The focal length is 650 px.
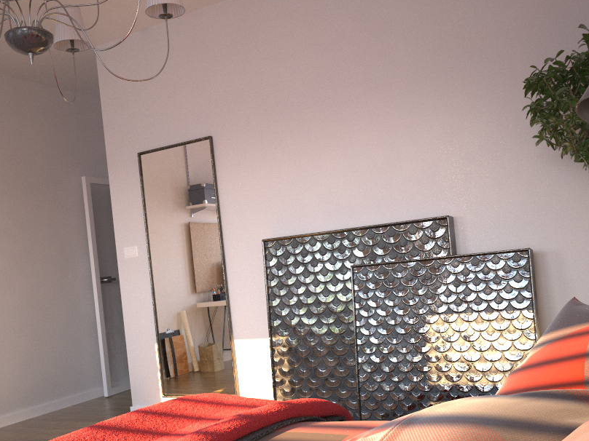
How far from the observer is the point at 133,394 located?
4.93m

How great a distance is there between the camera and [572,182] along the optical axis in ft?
11.4

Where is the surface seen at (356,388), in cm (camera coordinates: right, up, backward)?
(38, -102, -389)

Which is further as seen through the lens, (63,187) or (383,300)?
(63,187)

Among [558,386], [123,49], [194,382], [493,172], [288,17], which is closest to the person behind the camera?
[558,386]

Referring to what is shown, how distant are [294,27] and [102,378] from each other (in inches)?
147

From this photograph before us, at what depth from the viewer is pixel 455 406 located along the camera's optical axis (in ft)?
3.16

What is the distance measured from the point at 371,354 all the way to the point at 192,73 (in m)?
2.37

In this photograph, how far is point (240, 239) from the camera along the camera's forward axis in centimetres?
446

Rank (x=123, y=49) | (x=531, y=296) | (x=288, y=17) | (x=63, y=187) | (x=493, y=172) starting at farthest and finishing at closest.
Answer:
(x=63, y=187)
(x=123, y=49)
(x=288, y=17)
(x=493, y=172)
(x=531, y=296)

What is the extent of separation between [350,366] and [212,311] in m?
1.16

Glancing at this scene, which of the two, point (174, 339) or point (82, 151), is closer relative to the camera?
point (174, 339)

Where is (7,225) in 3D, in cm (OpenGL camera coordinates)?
(-240, -5, -534)

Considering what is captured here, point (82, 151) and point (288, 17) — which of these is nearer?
point (288, 17)

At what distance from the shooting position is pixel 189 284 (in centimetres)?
466

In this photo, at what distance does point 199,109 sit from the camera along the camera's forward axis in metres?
4.64

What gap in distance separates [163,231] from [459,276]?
2.25 m

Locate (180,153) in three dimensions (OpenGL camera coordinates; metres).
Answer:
(-0.83, 0.49, -4.70)

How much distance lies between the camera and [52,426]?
15.9 ft

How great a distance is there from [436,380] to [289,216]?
4.70 feet

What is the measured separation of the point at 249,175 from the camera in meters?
4.43

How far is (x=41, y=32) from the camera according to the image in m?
2.35

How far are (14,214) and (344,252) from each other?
3042mm
